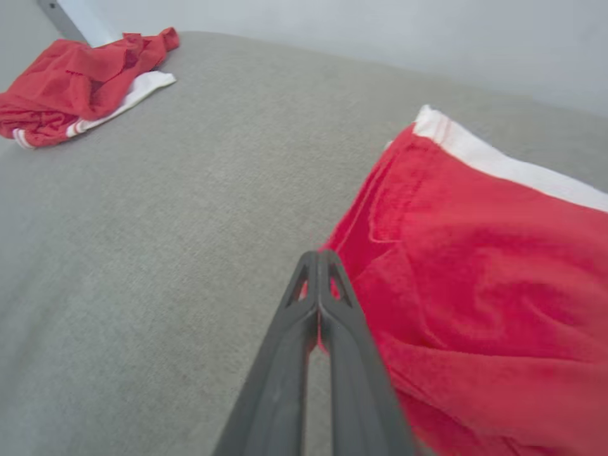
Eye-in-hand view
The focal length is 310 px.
I'd like the distance from the camera to the point at x=275, y=266. Tell me briefly.
Answer: The depth is 0.206 m.
Depth to the point at x=576, y=314, please. Tell me briefly.
Answer: Close to 0.112 m.
How far from the point at x=458, y=168 is the point at x=324, y=206? Tell me briefly.
Answer: approx 0.096 m
what is distance of the point at x=458, y=168 to the camera
Tell me briefly.
Answer: I'd say 0.151 m.
Depth estimate for the point at x=510, y=143, please. Tell me briefly.
Answer: Looks like 0.223 m.
I want to know how far the point at x=306, y=189 is from the camera. Tell me briefly.
Answer: Its depth is about 0.235 m.
Quick one: depth of the point at x=95, y=177? Tell me briefly.
Answer: The point at x=95, y=177 sits about 0.317 m away.
In this picture, how far from the camera is the point at x=324, y=206? Tell me briefly.
Answer: Roughly 0.223 m from the viewpoint.
